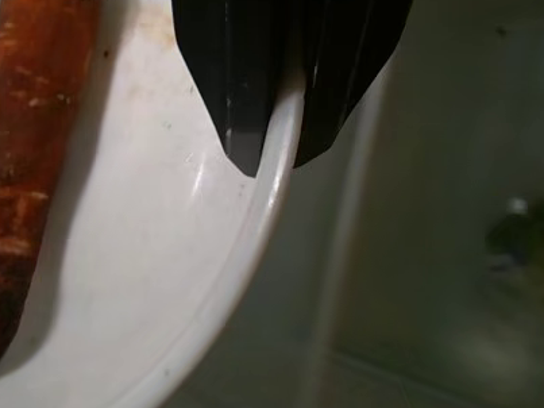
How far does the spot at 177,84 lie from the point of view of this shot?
5.2 inches
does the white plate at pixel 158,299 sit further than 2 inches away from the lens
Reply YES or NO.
YES
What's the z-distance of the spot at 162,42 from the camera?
5.4 inches
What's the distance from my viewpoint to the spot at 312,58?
2.9 inches
